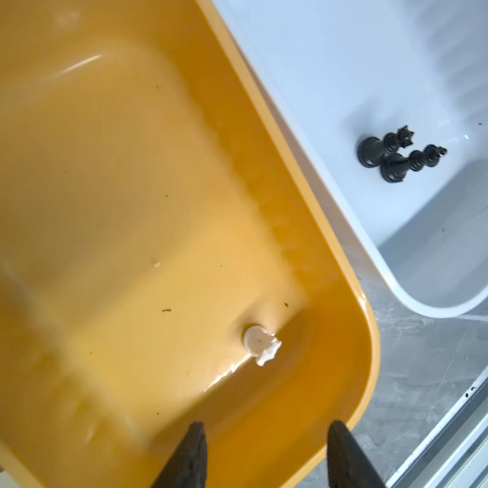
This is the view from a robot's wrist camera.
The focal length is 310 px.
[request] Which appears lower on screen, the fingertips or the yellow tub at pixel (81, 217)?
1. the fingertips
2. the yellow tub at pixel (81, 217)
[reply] 1
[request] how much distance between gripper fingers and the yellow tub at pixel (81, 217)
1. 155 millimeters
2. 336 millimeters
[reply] 1
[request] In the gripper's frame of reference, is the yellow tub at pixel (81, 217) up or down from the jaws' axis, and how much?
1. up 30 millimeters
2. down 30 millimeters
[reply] 1
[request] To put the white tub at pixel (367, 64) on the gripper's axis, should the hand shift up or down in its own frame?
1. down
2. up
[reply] 2
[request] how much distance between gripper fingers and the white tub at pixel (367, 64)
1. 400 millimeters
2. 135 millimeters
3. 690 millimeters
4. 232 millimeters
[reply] 4
